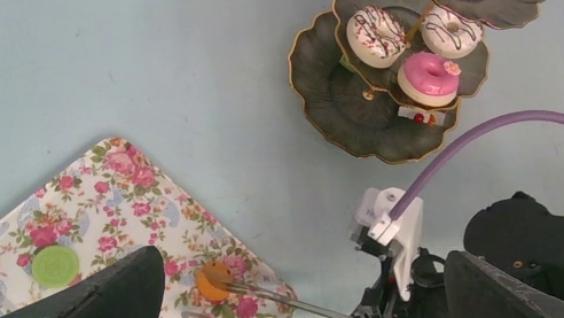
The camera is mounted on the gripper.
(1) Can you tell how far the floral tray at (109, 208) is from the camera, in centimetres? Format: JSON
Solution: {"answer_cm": 54.9}
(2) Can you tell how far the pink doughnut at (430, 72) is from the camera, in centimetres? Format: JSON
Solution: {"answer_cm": 54.4}
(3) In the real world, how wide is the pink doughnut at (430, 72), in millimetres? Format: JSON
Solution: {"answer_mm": 66}
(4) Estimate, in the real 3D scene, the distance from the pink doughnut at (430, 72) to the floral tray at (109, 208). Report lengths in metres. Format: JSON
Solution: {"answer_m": 0.387}
